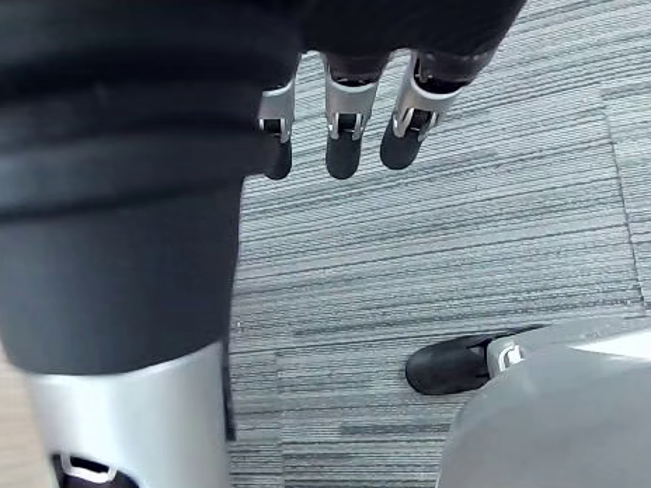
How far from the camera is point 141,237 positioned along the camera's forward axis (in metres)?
0.05

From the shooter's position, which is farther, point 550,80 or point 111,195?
point 550,80

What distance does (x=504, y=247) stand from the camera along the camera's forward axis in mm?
614

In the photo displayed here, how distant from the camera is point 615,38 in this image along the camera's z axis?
2.167ft

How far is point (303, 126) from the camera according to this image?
74.0 cm

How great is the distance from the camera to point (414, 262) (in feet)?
2.08

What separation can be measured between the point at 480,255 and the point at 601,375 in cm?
48.0

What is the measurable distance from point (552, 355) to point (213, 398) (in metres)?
0.19

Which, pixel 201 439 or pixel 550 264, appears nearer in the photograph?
pixel 201 439

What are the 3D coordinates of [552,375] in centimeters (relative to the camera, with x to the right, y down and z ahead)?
(8.7, 5.1, 16.9)

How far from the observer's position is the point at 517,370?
0.641ft

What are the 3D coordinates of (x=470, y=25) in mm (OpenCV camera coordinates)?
(25, -37, 80)

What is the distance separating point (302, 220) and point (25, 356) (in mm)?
647

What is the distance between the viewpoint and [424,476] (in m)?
0.55

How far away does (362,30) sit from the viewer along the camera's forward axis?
74mm

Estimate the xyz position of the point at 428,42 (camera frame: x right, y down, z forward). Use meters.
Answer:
(0.018, -0.037, 0.083)

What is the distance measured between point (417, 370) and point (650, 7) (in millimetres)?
608

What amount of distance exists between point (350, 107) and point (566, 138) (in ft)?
1.92

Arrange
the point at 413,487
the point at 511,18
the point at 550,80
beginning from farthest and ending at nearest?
the point at 550,80
the point at 413,487
the point at 511,18

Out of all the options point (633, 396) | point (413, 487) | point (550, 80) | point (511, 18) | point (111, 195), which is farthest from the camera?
point (550, 80)

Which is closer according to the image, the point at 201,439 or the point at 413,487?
the point at 201,439

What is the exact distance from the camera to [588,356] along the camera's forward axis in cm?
18.8

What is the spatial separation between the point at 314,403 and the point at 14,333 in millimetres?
601
